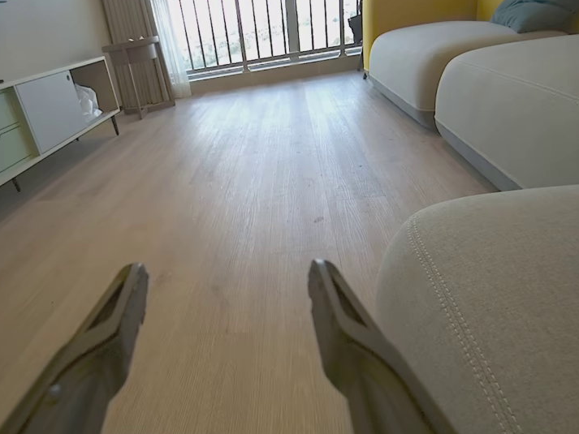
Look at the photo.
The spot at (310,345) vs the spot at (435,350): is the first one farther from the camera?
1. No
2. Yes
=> 2
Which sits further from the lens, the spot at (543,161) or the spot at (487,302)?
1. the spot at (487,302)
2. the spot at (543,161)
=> 2
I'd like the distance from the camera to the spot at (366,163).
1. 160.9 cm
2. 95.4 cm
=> 1
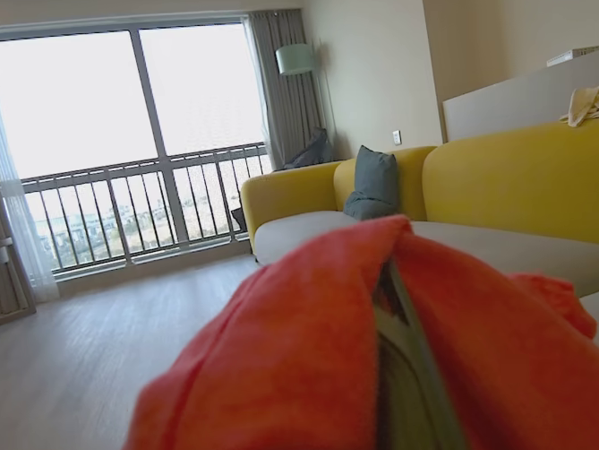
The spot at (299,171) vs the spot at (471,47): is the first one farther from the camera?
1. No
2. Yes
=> 2
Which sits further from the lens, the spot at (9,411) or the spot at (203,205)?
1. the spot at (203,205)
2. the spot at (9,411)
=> 1
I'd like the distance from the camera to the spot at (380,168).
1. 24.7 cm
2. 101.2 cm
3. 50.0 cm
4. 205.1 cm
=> 4
